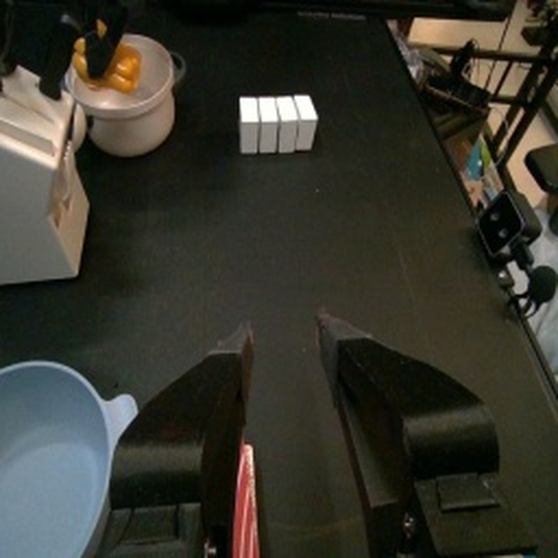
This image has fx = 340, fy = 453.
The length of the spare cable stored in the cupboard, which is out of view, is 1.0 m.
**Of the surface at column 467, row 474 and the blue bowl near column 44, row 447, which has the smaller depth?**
The surface at column 467, row 474 is closer.

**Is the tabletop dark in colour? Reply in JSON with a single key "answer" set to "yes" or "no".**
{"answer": "yes"}

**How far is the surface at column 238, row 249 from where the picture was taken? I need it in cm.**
Estimated at 35.4 centimetres.

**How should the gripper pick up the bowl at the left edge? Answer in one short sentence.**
Pinch it gently by its rim or side tab and keep it level while lifting.

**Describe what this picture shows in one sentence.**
A black two-fingered gripper reaches over a dark tabletop holding a light blue bowl, a row of white blocks, a white pot-like container with something yellow in it, and a white box-like object.

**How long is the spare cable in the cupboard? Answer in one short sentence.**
The spare cable is 1.0 m long.

